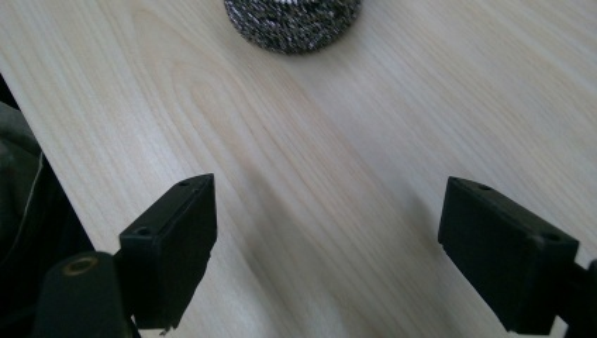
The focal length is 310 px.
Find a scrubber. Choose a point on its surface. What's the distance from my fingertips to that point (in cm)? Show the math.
Where the fingertips would meet: at (322, 186), depth ~ 11.2 cm
Scrubber: at (293, 24), depth ~ 12.2 cm
Ahead = object depth - fingertip depth = 12.2 - 11.2 = 1.0 cm
Right of the fingertips ~ -1.1 cm
Down from the fingertips ~ -6.4 cm
Distance = sqrt(ahead**2 + right**2 + down**2) = sqrt(1.0**2 + (-1.1)**2 + (-6.4)**2) = 6.6 cm
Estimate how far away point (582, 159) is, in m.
0.108
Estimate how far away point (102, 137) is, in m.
0.133
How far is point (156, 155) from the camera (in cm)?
12.8
